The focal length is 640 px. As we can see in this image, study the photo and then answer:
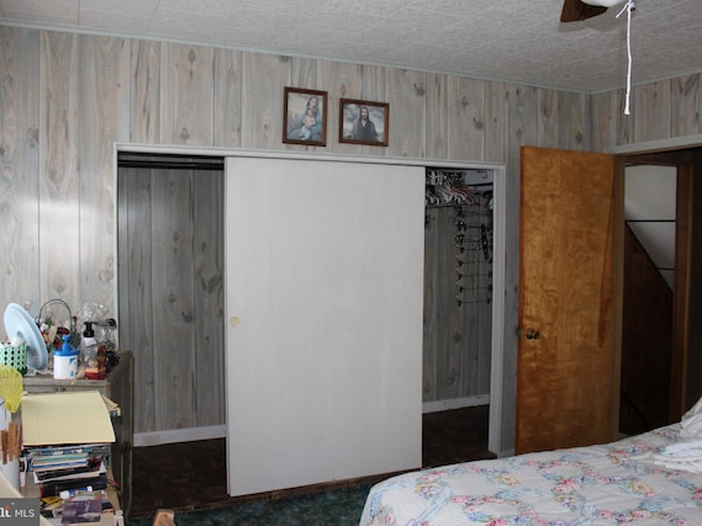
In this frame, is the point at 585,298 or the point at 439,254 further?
the point at 439,254

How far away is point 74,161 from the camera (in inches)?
126

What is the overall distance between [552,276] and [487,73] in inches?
53.1

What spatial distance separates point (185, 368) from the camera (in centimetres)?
466

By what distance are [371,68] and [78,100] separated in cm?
165

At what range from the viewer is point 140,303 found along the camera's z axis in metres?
4.53

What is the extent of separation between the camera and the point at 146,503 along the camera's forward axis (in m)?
3.56

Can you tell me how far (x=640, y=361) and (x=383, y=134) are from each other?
9.24ft

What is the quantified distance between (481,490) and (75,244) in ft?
7.50

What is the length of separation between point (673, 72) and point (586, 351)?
184 cm

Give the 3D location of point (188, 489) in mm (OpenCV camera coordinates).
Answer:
(-958, 1335, 3741)

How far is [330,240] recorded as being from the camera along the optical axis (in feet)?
12.4

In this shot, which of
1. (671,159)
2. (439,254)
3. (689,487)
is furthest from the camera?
(439,254)

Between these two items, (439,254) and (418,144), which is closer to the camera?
(418,144)

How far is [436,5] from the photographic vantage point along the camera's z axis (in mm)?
2798

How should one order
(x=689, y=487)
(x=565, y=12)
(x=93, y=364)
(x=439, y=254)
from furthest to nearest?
(x=439, y=254) → (x=93, y=364) → (x=689, y=487) → (x=565, y=12)

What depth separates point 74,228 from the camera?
322 cm

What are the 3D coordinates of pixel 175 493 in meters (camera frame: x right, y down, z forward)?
(-1.02, 1.34, 3.69)

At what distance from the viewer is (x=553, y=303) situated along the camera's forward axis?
409 centimetres

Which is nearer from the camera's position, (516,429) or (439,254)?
(516,429)

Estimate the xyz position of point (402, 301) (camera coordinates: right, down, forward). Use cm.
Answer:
(33, 24, 400)

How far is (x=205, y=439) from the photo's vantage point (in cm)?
470

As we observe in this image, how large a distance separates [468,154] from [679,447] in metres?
2.14
